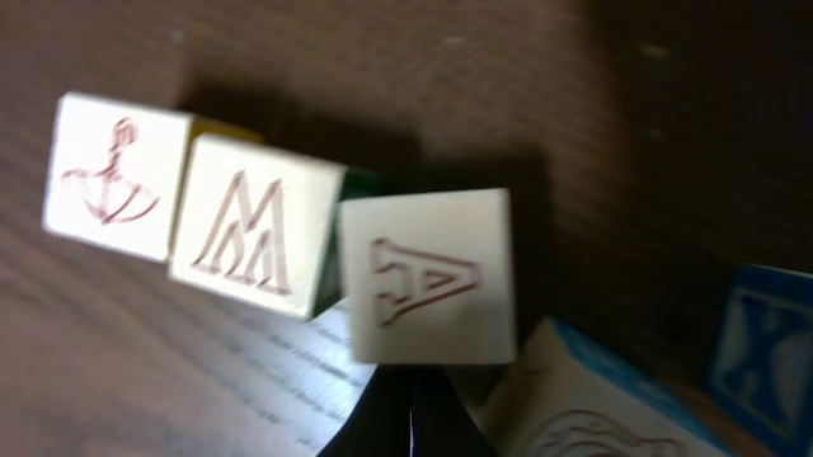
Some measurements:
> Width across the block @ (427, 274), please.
2.9 cm.
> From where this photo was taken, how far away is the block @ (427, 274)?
7.2 cm.
